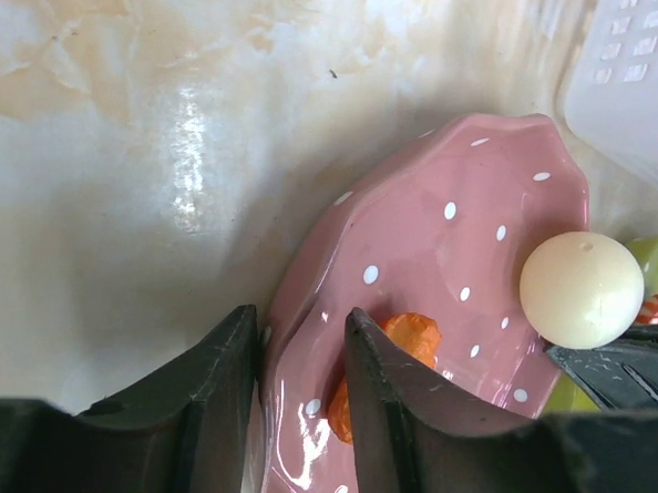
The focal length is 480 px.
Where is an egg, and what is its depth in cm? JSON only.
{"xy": [583, 276], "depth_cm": 20.0}
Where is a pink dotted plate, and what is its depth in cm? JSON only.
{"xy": [420, 243], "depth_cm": 17.5}
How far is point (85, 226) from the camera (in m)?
0.117
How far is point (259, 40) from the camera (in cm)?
12.9
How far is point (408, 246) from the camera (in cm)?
17.1
